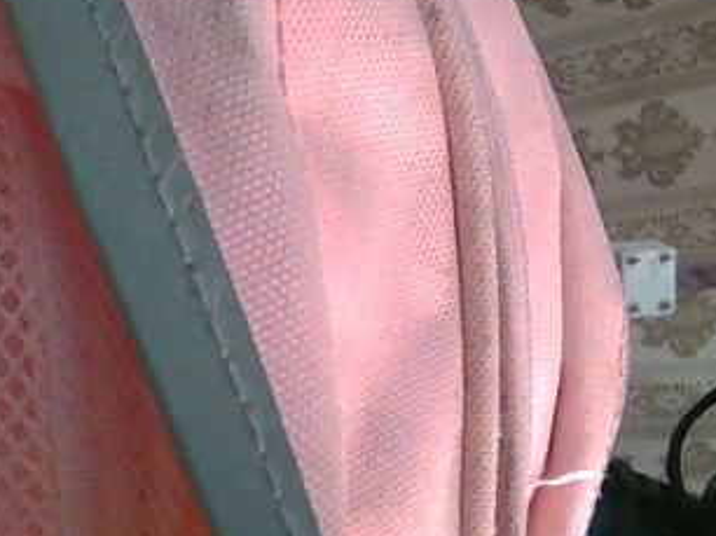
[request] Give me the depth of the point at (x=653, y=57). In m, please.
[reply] About 0.751 metres
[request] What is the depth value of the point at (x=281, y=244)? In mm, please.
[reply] About 104 millimetres
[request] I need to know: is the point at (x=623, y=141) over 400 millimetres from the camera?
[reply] Yes
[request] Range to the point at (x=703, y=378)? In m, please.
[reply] About 0.764 metres
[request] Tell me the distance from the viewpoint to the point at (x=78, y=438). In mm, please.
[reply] About 95 millimetres
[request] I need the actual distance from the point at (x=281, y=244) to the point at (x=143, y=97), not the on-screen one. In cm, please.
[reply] About 3.1 centimetres
